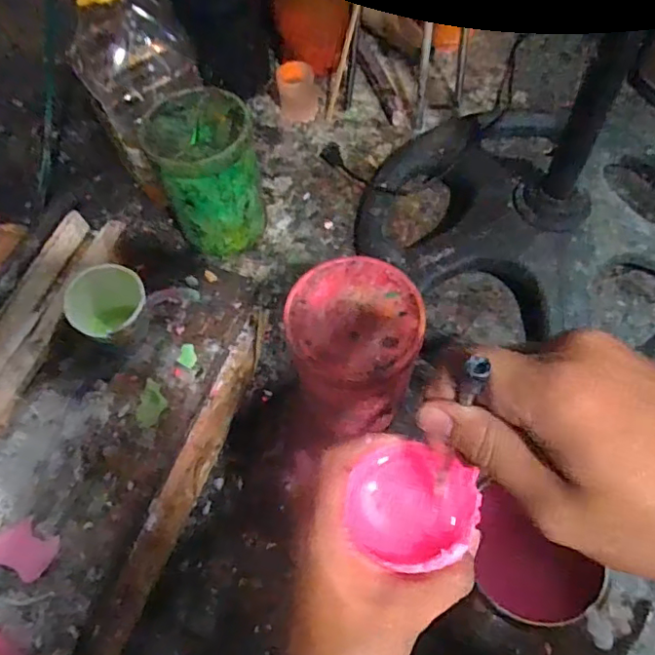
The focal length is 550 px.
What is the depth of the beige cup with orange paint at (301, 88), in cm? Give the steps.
Edges: (298, 61), (298, 123)
Physical size ≈ 10.2 cm
Size in the image = 123 − 61 = 62 px
Depth = focal length × physical size ÷ size in the image = 550 × 10.2 ÷ 62 = 90.5 cm
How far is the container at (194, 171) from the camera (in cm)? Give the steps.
Edges: (177, 91), (251, 248)
Physical size ≈ 23.6 cm
Size in the image = √((251 − 177)² + (248 − 91)²) = 174 px
Depth = focal length × physical size ÷ size in the image = 550 × 23.6 ÷ 174 = 74.6 cm
